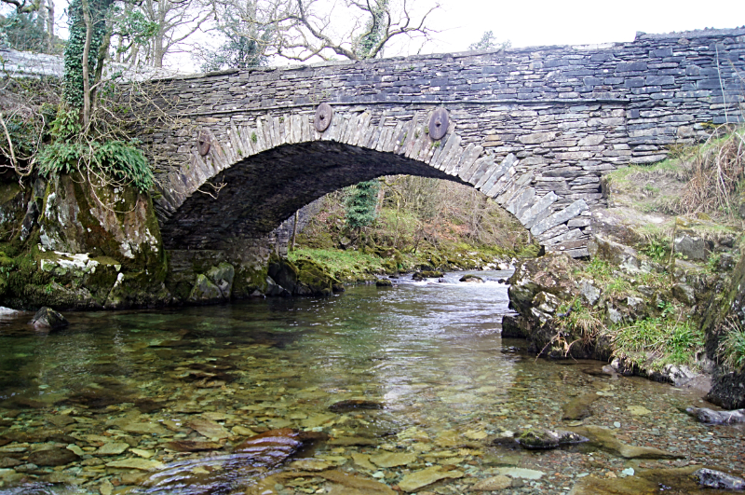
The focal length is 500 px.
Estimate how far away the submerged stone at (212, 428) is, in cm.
359.8
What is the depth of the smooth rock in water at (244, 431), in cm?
355.7
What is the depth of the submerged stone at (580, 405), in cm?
416.0
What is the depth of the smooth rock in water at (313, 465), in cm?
301.8
